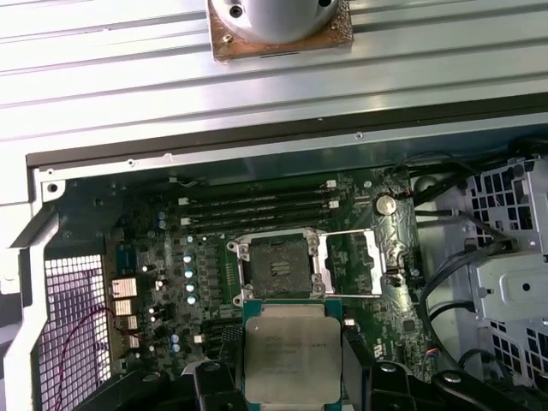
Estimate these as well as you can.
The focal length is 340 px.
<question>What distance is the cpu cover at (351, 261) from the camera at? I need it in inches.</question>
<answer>Maybe 13.5 in.</answer>
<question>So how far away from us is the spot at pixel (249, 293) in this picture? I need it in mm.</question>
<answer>Maybe 338 mm.</answer>
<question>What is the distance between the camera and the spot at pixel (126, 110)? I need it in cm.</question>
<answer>About 38.6 cm.</answer>
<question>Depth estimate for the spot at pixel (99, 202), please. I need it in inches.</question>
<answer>Somewhere near 10.6 in.</answer>
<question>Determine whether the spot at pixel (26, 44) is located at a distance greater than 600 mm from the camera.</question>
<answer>No</answer>
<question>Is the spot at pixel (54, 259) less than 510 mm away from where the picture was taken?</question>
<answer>Yes</answer>
